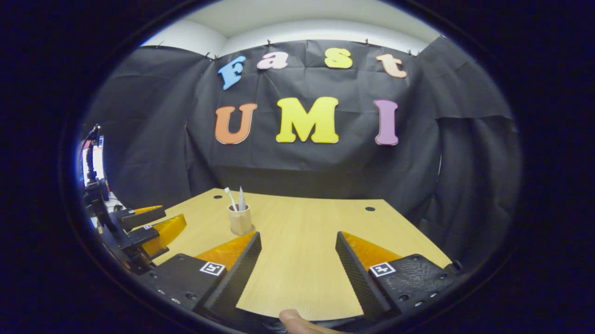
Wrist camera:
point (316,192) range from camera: 80 cm.
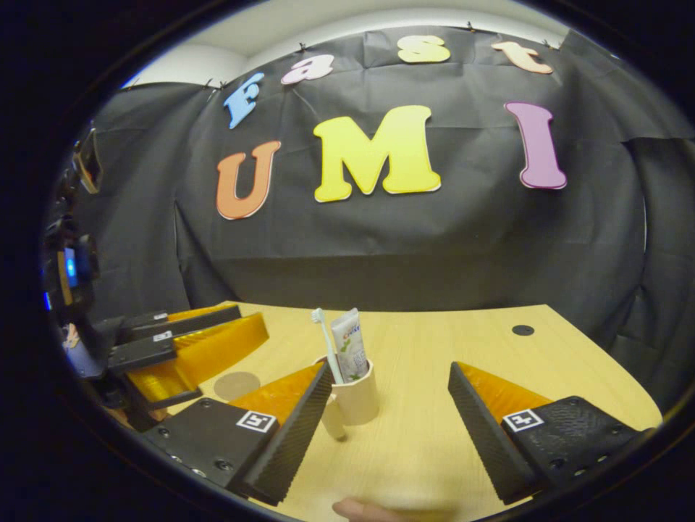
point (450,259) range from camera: 55 cm.
